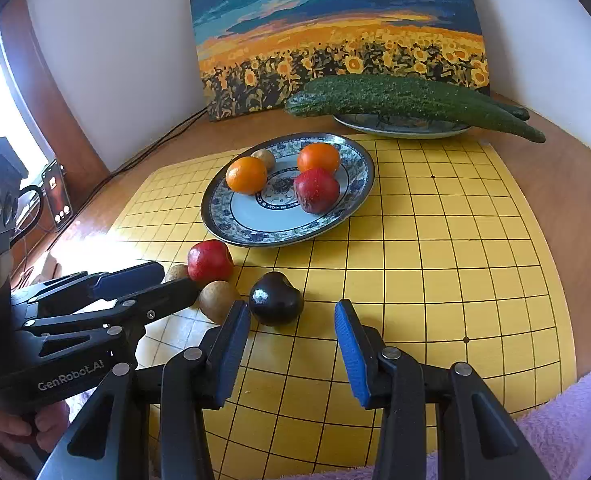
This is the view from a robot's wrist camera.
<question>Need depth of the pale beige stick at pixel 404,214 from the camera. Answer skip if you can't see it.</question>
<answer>skip</answer>
<question>distance camera the spot at 392,350</question>
<answer>82 mm.</answer>
<question>How far away from the viewer does the dark plum sit? Answer skip if you can't see it.</question>
<answer>124 mm.</answer>
<question>Between the spot at 297,302 and the board at pixel 434,253, how far is it? Answer skip if you can't see it.</question>
<answer>92 mm.</answer>
